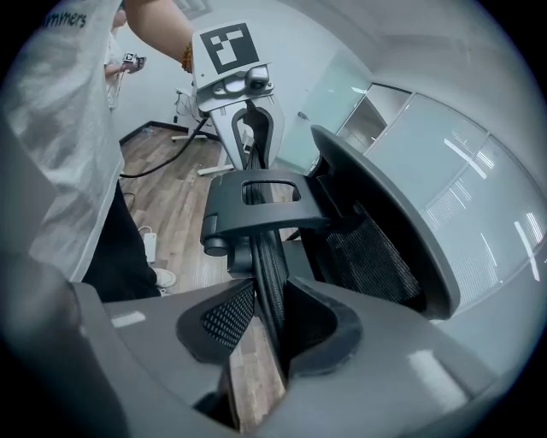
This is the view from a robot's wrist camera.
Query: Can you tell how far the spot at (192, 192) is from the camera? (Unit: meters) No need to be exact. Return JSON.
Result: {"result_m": 1.3}
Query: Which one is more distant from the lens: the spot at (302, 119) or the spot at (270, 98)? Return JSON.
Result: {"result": "spot at (302, 119)"}
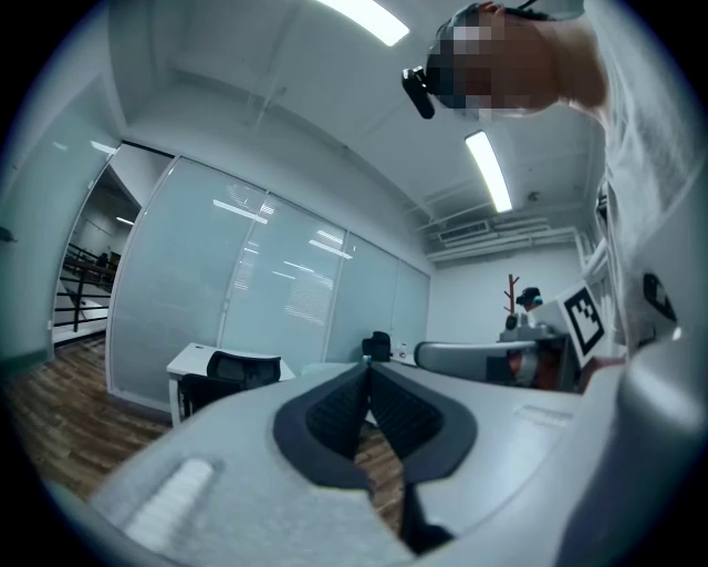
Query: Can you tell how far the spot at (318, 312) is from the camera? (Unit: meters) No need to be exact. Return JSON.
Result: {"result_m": 2.1}
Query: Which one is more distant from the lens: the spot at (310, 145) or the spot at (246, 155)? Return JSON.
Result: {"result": "spot at (310, 145)"}
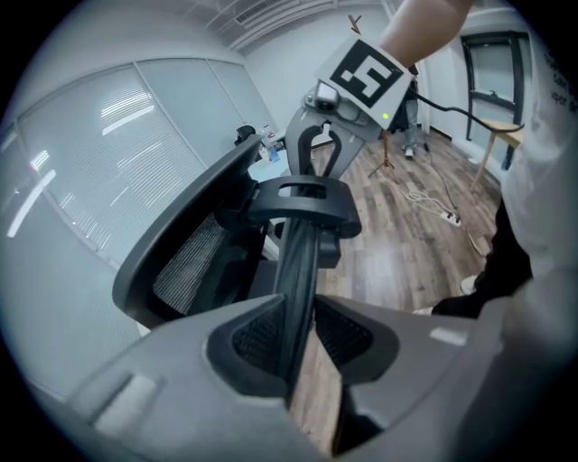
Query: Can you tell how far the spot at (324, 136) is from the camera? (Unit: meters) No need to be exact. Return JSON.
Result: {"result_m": 3.1}
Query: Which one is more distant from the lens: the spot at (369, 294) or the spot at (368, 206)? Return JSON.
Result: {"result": "spot at (368, 206)"}
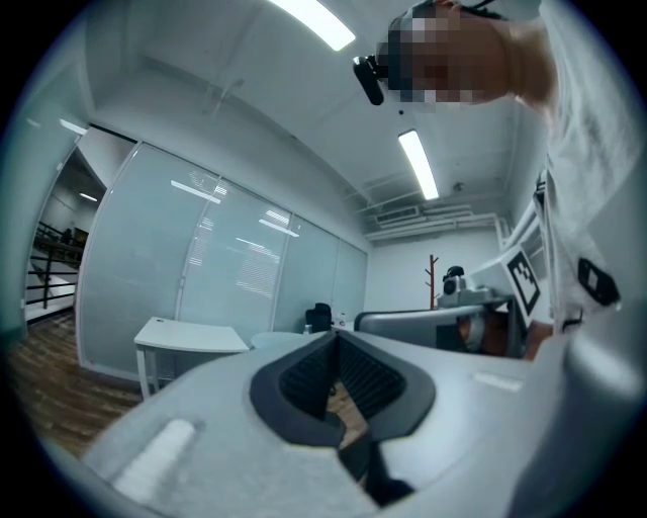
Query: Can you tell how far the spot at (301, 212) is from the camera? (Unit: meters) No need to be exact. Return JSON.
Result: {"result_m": 2.6}
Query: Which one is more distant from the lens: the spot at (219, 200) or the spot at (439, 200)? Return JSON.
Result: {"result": "spot at (439, 200)"}
